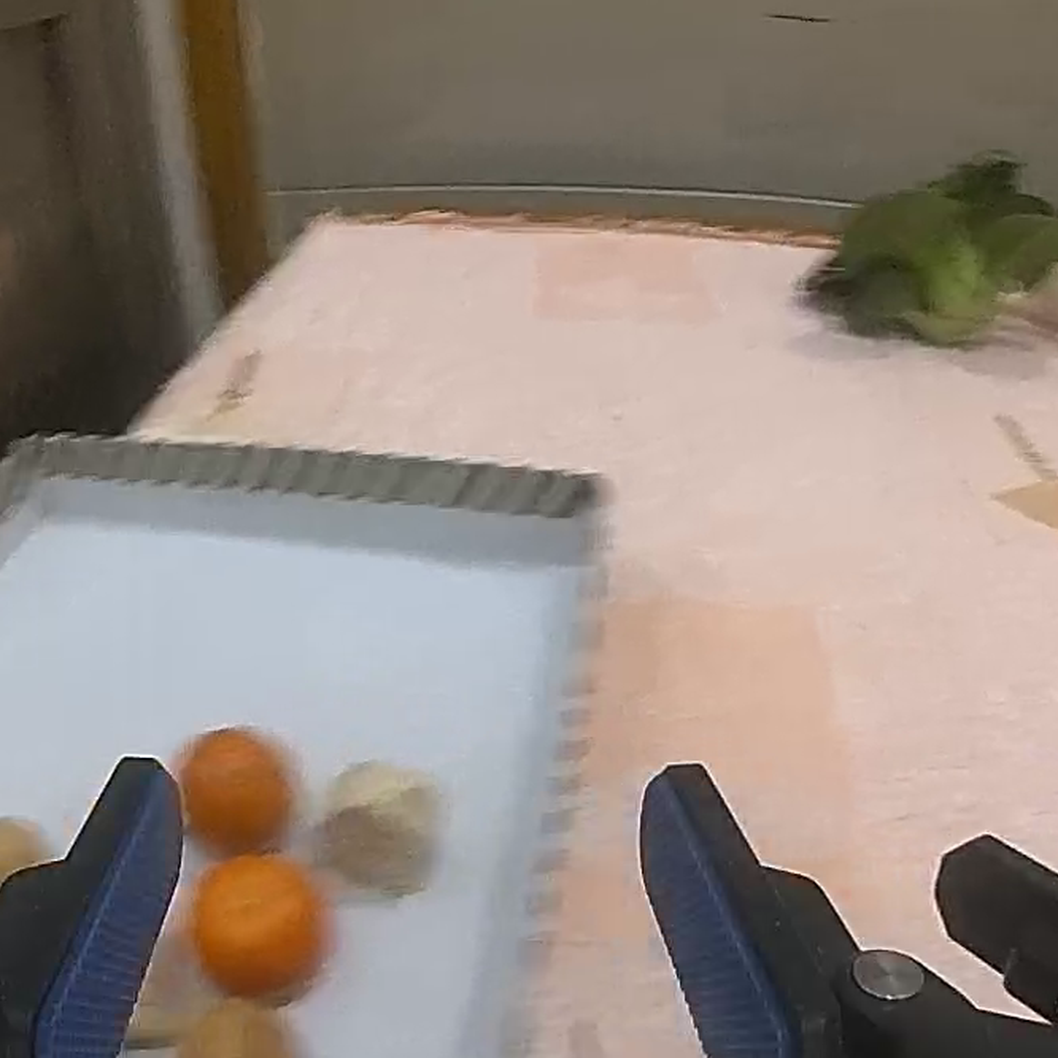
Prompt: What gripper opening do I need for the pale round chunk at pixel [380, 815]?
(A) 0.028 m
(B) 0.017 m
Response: A

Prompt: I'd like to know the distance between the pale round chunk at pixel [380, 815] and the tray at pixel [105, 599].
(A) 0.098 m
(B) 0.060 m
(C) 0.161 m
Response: C

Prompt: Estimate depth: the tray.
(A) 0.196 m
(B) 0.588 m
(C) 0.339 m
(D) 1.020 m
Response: C

